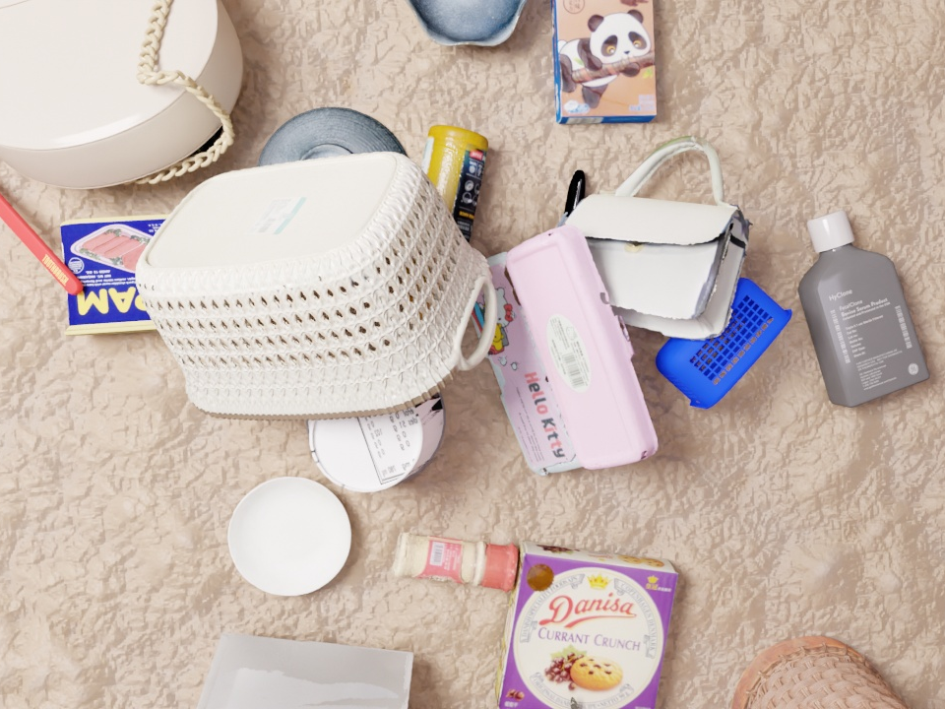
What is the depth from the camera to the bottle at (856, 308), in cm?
83.7
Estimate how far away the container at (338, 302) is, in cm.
67.6
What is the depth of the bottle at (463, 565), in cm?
80.4
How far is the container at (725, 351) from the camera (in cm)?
79.8
